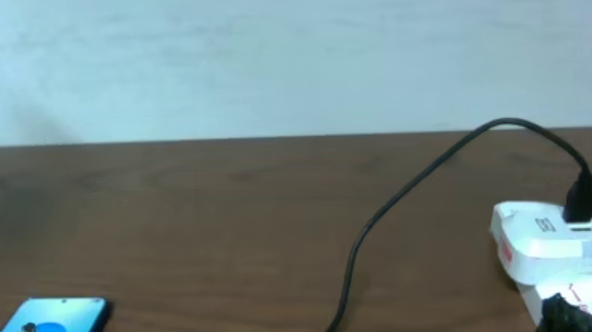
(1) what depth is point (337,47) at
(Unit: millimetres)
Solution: Somewhere near 587 millimetres.
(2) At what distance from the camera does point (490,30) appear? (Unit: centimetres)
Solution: The depth is 57 centimetres.
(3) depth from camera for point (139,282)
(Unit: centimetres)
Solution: The depth is 40 centimetres.
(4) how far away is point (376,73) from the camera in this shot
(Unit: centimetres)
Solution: Around 60 centimetres.
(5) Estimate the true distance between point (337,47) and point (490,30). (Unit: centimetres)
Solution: I'd say 17 centimetres.
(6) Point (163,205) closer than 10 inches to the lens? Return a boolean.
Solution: false
